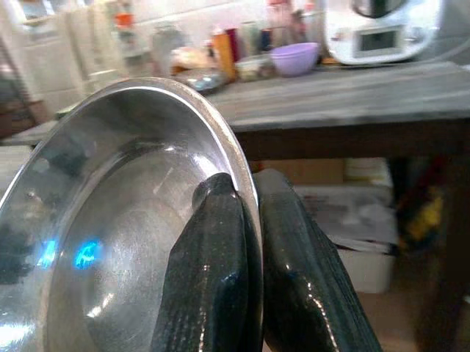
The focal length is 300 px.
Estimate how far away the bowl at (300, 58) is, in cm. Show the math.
True size ≈ 12.5 cm
Edges: (275, 64), (317, 55)
Size in pixels = √((317 − 275)² + (64 − 55)²) = 43 px
Distance from the camera = focal length × true size / size in pixels = 300 × 12.5 / 43 = 87.2 cm
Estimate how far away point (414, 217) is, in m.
0.992
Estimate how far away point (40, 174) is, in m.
0.164
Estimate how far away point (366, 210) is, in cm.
94.9
